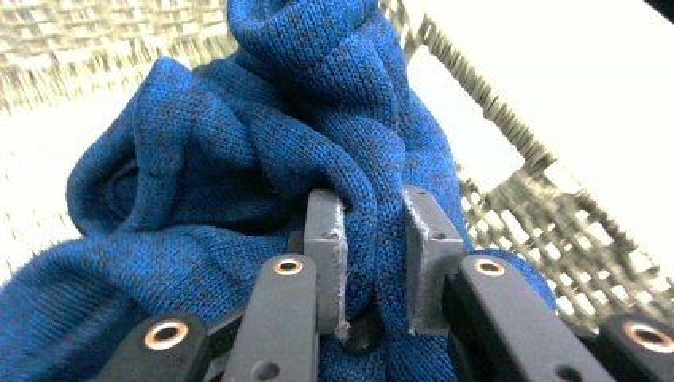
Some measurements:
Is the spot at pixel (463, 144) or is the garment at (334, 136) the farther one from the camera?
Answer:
The spot at pixel (463, 144)
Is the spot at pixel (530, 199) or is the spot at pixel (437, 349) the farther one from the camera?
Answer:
The spot at pixel (530, 199)
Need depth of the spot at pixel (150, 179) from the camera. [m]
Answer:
0.098 m
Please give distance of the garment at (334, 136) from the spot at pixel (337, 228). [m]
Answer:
0.032 m
